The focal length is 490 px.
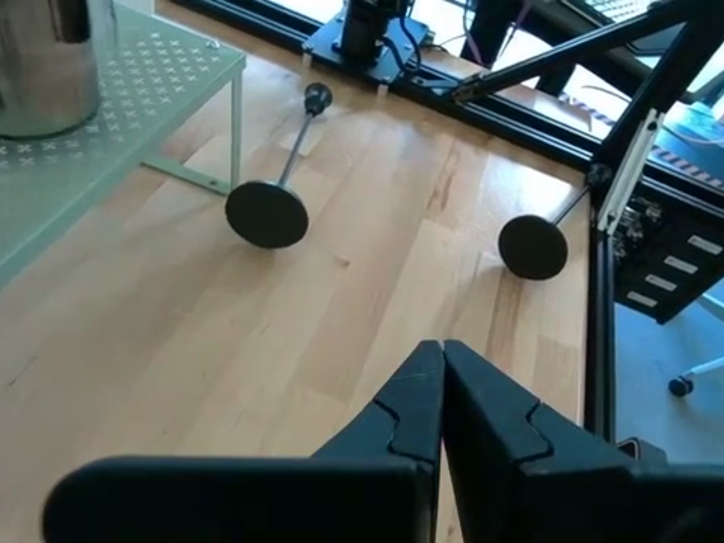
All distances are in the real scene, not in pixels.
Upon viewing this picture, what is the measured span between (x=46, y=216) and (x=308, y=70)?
1.557 feet

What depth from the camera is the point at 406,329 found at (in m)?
0.420

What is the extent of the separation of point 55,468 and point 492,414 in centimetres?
32.4

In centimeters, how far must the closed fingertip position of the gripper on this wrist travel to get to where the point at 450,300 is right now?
34.8

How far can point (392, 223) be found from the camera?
49.9 cm

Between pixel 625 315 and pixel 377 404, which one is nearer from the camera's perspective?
pixel 377 404

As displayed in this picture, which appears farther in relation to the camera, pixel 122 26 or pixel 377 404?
pixel 122 26

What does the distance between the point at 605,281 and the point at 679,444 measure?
121.7 centimetres

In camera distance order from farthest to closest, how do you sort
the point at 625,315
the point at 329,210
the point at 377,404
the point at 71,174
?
the point at 625,315
the point at 329,210
the point at 71,174
the point at 377,404

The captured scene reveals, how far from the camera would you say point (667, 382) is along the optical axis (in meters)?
1.527

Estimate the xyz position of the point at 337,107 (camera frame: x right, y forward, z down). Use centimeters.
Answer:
(-3.0, 60.7, -20.2)

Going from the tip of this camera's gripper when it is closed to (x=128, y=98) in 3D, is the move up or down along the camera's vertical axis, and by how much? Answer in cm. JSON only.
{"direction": "up", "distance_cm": 12.8}

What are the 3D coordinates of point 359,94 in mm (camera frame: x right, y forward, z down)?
(-2, 639, -231)

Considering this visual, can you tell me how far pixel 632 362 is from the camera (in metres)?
1.545

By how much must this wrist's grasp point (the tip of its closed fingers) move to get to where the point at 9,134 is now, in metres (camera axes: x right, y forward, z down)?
(-0.187, 0.138, -0.086)

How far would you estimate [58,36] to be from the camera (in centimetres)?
21.9

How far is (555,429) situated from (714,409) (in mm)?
1865

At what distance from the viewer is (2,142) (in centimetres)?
27.0

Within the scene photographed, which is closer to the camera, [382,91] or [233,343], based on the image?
[233,343]

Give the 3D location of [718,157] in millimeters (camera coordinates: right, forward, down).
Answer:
(2058, 2673, -658)

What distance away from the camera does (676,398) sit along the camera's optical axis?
1.490m

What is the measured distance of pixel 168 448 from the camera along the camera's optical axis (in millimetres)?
321

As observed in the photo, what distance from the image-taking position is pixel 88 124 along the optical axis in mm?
292

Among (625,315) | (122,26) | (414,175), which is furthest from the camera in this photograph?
(625,315)

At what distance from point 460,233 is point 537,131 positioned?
24.4 cm

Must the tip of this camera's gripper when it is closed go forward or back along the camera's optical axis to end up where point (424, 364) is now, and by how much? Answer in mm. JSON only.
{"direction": "back", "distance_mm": 19}

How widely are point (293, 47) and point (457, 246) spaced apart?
0.371 metres
